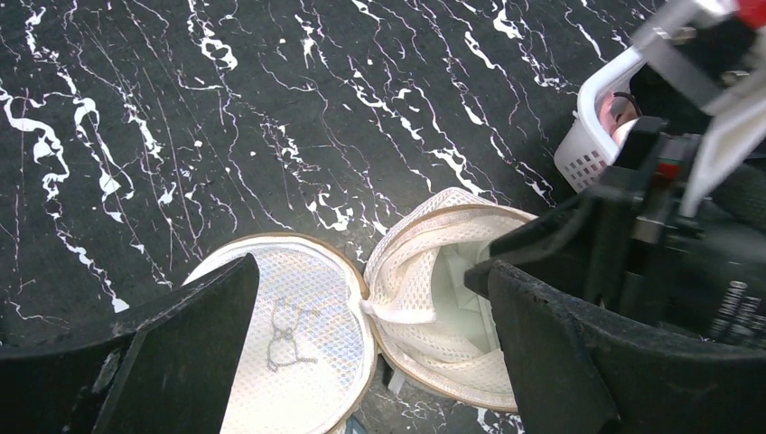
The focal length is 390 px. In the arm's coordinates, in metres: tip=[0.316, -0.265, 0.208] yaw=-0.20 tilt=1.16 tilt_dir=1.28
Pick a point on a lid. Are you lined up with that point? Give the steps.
Lid: pixel (307, 361)
Where the gripper would land if lowered straight down: (330, 302)
Error right in the picture ≈ -0.017 m
Error up in the picture ≈ -0.045 m
Picture right, in the arm's axes = (cos(yaw), sin(yaw)) = (cos(-0.20), sin(-0.20)) = (0.980, -0.199)
Picture up, in the arm's axes = (-sin(yaw), cos(yaw)) = (0.199, 0.980)
Move = error right * picture right + error up * picture up = -0.017 * (0.980, -0.199) + (-0.045) * (0.199, 0.980) = (-0.026, -0.041) m
Target = tip + move = (0.316, -0.265) + (-0.026, -0.041) = (0.290, -0.306) m
Distance to move = sqrt((-0.026)^2 + (-0.041)^2) = 0.049 m
Lined up (within 0.02 m)? 0.049 >= 0.02, so no
